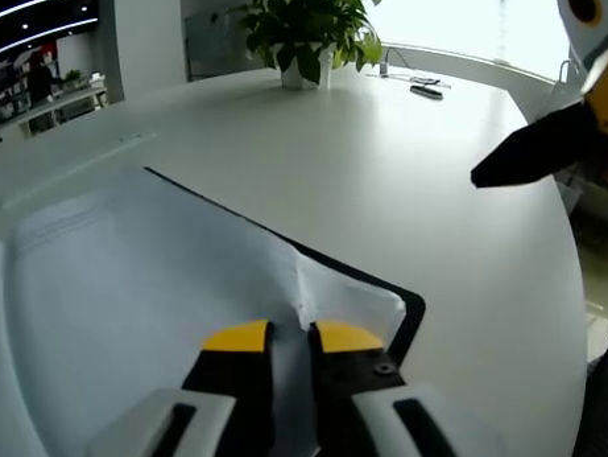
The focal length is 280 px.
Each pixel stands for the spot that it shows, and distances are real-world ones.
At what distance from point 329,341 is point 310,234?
0.109 meters

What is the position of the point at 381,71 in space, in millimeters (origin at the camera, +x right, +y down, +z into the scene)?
(345, -660, 1024)

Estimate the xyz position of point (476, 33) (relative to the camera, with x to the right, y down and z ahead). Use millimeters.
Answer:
(1335, -1392, 1392)

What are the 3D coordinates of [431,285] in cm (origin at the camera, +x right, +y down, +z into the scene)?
(7.8, 3.7, 15.6)

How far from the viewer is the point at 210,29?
8.024 ft

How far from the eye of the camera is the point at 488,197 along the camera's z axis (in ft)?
0.771

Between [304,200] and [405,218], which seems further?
[304,200]

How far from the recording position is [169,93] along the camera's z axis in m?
0.748

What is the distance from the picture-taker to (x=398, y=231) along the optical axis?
198 mm

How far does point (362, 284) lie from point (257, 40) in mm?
713

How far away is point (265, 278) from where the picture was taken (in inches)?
5.80

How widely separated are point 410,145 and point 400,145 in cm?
1.7

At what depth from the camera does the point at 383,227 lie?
0.202 m

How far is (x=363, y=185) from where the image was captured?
25.2 cm

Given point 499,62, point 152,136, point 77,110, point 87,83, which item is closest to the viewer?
point 152,136

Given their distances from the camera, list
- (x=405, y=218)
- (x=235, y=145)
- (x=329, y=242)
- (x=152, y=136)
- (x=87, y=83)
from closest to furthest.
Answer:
(x=329, y=242), (x=405, y=218), (x=235, y=145), (x=152, y=136), (x=87, y=83)

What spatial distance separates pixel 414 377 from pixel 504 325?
67 millimetres

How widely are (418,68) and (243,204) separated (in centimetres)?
215.9

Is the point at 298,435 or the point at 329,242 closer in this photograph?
the point at 298,435

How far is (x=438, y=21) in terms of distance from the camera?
1.507 meters

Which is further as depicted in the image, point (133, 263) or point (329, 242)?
point (329, 242)

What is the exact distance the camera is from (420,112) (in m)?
0.485

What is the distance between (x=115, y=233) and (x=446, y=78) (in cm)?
151.7
